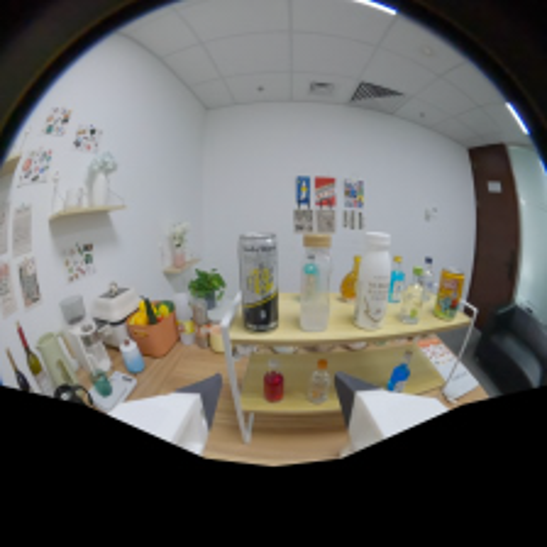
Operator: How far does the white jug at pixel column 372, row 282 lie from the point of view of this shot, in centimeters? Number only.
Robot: 28.5
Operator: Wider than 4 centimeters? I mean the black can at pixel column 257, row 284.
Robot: yes
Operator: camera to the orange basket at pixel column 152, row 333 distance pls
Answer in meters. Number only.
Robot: 0.664
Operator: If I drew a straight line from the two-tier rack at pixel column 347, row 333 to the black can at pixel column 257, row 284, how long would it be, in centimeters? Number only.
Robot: 15.5
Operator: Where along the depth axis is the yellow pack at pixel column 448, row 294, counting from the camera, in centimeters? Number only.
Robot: 28.7
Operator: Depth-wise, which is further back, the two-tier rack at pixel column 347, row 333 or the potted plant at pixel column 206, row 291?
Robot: potted plant
